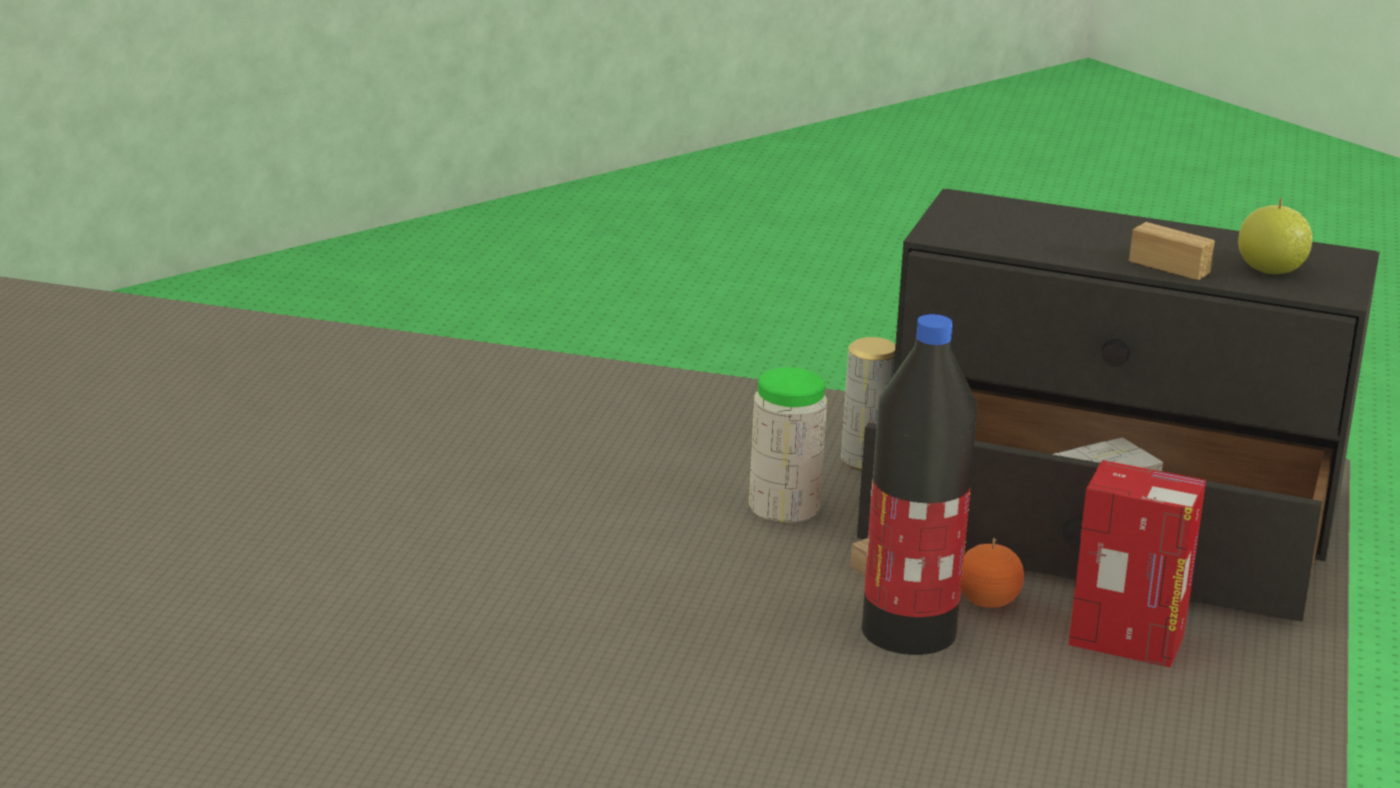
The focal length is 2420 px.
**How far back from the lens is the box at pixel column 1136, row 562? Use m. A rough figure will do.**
About 2.2 m.

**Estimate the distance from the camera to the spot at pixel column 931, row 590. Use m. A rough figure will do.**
About 2.2 m.

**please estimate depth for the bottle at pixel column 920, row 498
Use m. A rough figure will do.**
About 2.1 m.

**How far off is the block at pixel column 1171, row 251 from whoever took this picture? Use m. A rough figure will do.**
About 2.3 m.

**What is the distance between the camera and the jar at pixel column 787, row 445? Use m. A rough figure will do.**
About 2.4 m.

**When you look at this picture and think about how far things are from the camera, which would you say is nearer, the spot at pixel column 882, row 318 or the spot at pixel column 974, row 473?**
The spot at pixel column 974, row 473.

